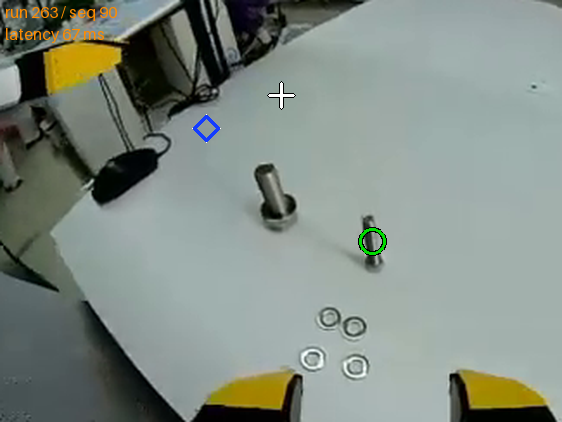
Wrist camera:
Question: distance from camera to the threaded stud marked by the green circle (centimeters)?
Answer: Approximately 28.2 cm.

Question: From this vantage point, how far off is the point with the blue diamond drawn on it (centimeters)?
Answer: Approximately 53.6 cm.

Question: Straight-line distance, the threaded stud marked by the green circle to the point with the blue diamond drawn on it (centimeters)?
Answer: Approximately 34.9 cm.

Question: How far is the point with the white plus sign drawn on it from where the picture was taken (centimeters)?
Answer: Approximately 54.9 cm.

